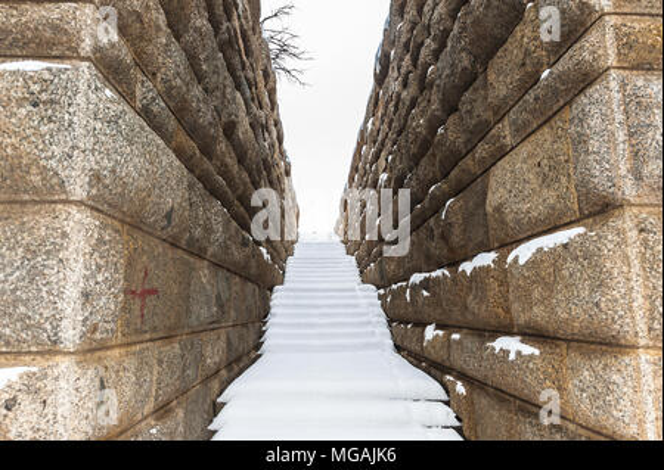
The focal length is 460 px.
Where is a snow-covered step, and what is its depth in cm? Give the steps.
Position in the image: (337, 411)
Opposite edges: (219, 414), (455, 417)
Size in the image = sqrt((455 - 219)^2 + (417 - 414)^2) = 236 px
Actual size ≈ 144.0 cm
Depth = focal length * actual size / size in the image = 460 * 144.0 / 236 = 280.7 cm
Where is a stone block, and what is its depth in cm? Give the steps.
Position in the image: (533, 186)
Opposite edges: (499, 245), (568, 114)
Size in the image = sqrt((568 - 499)^2 + (245 - 114)^2) = 148 px
Actual size ≈ 60.9 cm
Depth = focal length * actual size / size in the image = 460 * 60.9 / 148 = 189.3 cm
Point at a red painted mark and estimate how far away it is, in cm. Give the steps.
Position in the image: (143, 295)
Opposite edges: (140, 321), (146, 268)
Size in the image = sqrt((146 - 140)^2 + (321 - 268)^2) = 53 px
Actual size ≈ 21.3 cm
Depth = focal length * actual size / size in the image = 460 * 21.3 / 53 = 184.9 cm
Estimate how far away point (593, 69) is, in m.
1.55
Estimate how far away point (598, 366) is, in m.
1.52
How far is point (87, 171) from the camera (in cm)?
148.9
